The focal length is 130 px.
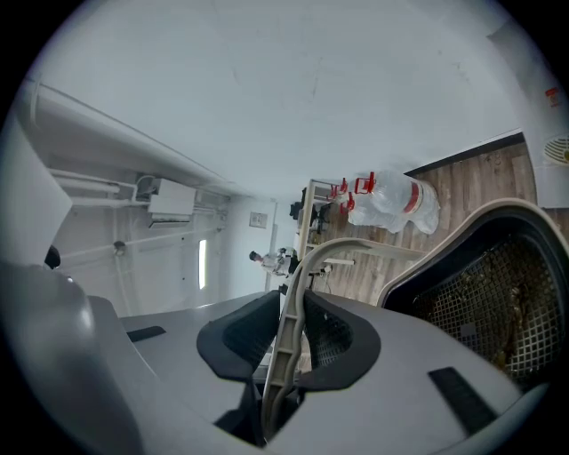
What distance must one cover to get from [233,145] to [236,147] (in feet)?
0.10

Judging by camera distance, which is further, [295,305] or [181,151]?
[181,151]

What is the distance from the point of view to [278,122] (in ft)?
1.41

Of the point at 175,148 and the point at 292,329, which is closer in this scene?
the point at 292,329

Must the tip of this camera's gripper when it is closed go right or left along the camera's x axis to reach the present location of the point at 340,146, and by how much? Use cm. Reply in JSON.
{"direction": "right", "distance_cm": 25.4}

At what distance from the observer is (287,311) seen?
0.09 metres

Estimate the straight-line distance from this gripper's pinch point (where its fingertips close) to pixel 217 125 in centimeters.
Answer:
63.8

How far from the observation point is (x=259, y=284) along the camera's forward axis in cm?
339.0

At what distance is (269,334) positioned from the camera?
82mm

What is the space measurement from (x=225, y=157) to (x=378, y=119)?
87.9 cm

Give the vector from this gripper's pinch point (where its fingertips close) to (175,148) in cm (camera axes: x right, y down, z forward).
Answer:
(-68.5, -52.1, 51.0)

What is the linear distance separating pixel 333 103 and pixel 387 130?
0.22 m

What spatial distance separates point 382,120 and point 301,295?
0.52 meters

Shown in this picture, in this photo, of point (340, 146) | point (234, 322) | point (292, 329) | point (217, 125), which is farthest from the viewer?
point (340, 146)

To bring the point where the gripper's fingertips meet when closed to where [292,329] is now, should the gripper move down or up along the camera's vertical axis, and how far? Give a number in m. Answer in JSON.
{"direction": "down", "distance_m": 0.026}

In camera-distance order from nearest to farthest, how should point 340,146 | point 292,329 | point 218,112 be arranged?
1. point 292,329
2. point 218,112
3. point 340,146

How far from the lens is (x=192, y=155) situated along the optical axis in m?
0.76

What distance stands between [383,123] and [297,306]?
0.55 m

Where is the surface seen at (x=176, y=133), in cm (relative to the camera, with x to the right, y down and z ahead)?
(-52.5, -43.0, 44.9)

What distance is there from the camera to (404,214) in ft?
1.57

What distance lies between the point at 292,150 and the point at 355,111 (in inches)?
15.96

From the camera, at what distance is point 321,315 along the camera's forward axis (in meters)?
0.08

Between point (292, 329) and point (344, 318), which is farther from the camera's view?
point (292, 329)

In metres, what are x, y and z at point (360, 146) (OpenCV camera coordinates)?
(0.329, -0.359, 0.518)

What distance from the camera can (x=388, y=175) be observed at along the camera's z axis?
485mm

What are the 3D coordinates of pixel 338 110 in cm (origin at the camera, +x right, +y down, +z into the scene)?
(15.1, -34.5, 31.9)

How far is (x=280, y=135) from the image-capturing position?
20.82 inches
